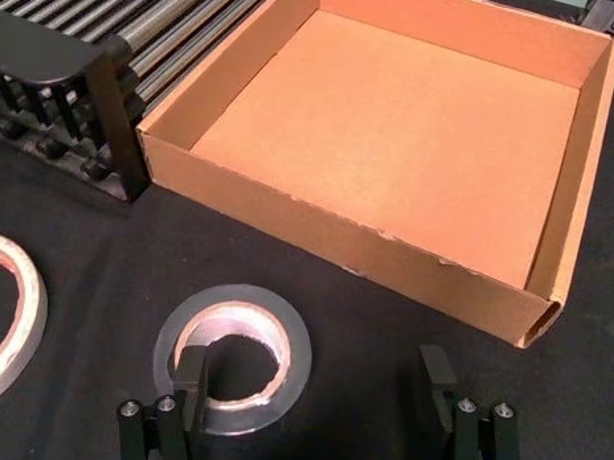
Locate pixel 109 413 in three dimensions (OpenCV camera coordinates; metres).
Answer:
(-0.078, 0.072, 0.206)

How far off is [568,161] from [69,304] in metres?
0.26

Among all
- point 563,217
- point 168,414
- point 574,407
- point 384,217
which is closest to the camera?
point 168,414

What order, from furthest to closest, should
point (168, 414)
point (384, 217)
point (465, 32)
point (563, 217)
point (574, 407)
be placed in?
1. point (465, 32)
2. point (384, 217)
3. point (563, 217)
4. point (574, 407)
5. point (168, 414)

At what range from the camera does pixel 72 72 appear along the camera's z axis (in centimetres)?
19.6

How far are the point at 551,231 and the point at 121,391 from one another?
20.5 cm

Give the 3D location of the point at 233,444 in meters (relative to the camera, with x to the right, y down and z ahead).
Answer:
(-0.028, 0.082, 0.201)

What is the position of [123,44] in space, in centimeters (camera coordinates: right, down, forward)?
(-8.0, -8.1, 22.1)

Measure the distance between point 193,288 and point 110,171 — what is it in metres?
0.08

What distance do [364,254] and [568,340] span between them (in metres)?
0.10

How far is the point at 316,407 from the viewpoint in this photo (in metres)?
0.21

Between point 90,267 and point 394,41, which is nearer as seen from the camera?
point 90,267

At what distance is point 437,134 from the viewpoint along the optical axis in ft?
1.00

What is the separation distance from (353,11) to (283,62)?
74 millimetres

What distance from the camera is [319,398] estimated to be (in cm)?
21.3

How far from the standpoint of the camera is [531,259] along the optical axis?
25.5cm

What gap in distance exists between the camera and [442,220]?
0.27 meters

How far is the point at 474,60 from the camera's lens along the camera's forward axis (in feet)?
1.15

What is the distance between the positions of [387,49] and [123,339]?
253 millimetres

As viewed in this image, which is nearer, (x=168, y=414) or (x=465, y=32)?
(x=168, y=414)

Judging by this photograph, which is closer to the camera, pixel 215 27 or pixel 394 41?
pixel 215 27

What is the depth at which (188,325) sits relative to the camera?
0.705 ft

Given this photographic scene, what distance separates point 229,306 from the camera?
0.21 m
